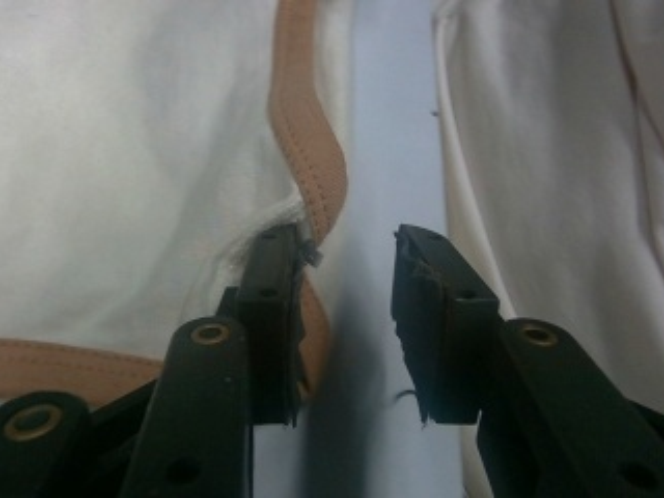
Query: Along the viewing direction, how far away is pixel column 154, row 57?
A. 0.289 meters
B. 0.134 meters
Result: B
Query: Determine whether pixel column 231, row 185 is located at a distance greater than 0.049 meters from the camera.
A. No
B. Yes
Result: B
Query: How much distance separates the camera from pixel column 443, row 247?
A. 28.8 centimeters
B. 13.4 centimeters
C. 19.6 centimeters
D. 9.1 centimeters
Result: D
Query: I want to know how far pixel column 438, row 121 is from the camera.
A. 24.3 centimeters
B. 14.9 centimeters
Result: B
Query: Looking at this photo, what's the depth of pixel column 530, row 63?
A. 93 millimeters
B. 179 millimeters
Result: B
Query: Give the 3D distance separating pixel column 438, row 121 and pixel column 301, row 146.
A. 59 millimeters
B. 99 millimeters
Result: A
